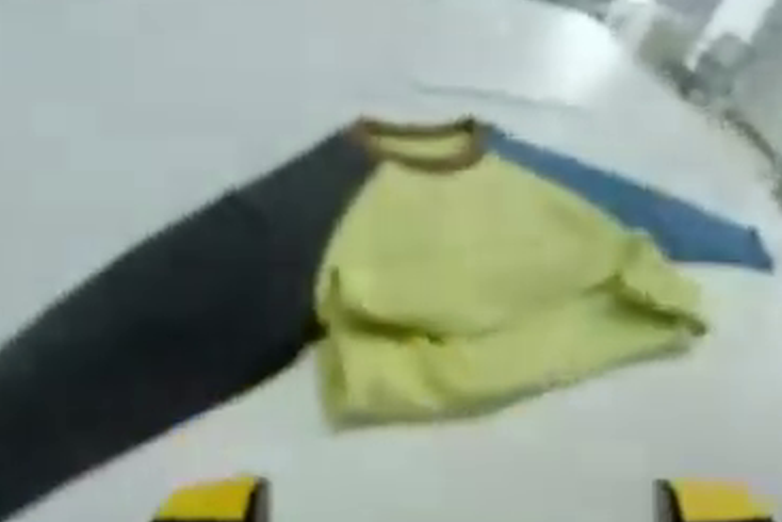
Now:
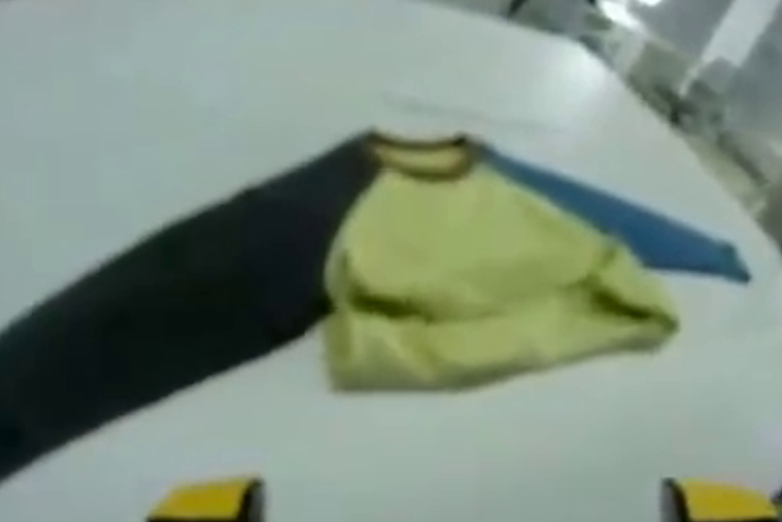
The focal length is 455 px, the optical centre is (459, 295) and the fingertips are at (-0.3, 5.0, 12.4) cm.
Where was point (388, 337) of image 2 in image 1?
[389, 363]
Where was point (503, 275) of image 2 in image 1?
[518, 280]
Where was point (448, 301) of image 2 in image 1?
[456, 314]
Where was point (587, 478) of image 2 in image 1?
[611, 510]
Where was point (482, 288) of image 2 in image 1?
[494, 297]
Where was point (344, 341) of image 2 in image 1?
[339, 371]
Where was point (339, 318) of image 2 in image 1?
[333, 344]
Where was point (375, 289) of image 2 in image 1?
[373, 306]
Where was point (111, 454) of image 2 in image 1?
[100, 500]
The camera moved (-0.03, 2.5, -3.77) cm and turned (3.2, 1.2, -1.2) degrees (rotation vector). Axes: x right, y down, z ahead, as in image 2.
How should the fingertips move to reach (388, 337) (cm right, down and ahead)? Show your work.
In image 1: (389, 363)
Lens distortion: small
With the camera's turn undone = (389, 363) rotated by (-3.2, -1.2, 1.2) degrees = (377, 388)
Shift in y = 388 - 337 = 51 px
Pixels from centre = 388 - 295 = 93 px
Depth = (focal length × move down - pixels from centre × move ahead) / shift = (455 × 2.5 - 93 × (-3.77)) / 51 = (1137.5 - (-350.61)) / 51 = 1488.11 / 51 = 29.2 cm
Right of the camera = (x - centre x) × depth / focal length = (388 - 459) × 29.2 / 455 = -4.6 cm
Down from the camera = (y - centre y) × depth / focal length = (337 - 295) × 29.2 / 455 = 2.7 cm
From the fingertips = (right, down, depth) - fingertips = (-4.6, 2.7, 29.2) - (-0.3, 5.0, 12.4) = (-4.3, -2.3, 16.8) cm
If I closed now, would that point be between the fingertips? no
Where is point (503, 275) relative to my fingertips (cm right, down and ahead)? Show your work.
In image 1: (518, 280)
Lens distortion: small
With the camera's turn undone = (518, 280) rotated by (-3.2, -1.2, 1.2) degrees = (508, 307)
Shift in y = 307 - 275 = 32 px
Pixels from centre = 307 - 295 = 12 px
Depth = (focal length × move down - pixels from centre × move ahead) / shift = (455 × 2.5 - 12 × (-3.77)) / 32 = (1137.5 - (-45.24)) / 32 = 1182.74 / 32 = 37.0 cm
Right of the camera = (x - centre x) × depth / focal length = (503 - 459) × 37.0 / 455 = 3.6 cm
Down from the camera = (y - centre y) × depth / focal length = (275 - 295) × 37.0 / 455 = -1.6 cm
From the fingertips = (right, down, depth) - fingertips = (3.6, -1.6, 37.0) - (-0.3, 5.0, 12.4) = (3.9, -6.6, 24.6) cm
If I closed now, would that point be between the fingertips? no
